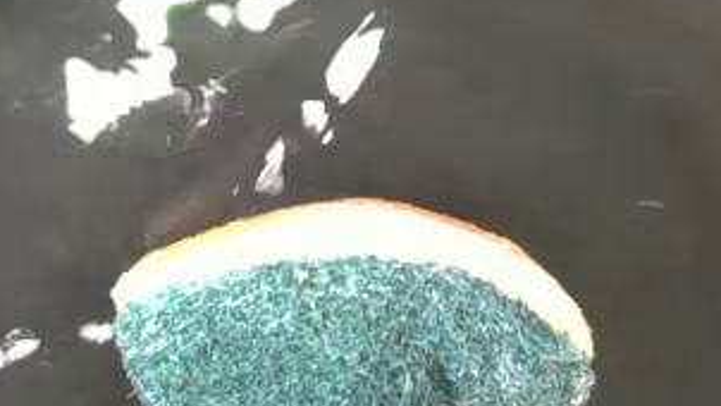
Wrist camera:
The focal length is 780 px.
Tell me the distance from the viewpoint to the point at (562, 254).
11.7 centimetres.
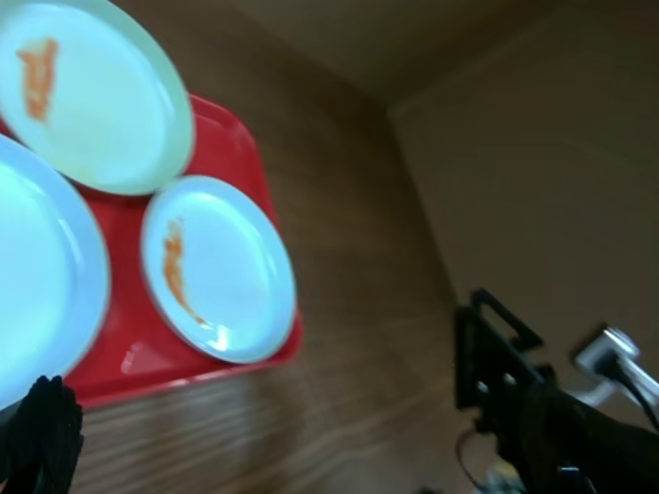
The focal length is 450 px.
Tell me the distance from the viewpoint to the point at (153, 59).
41.5 centimetres.
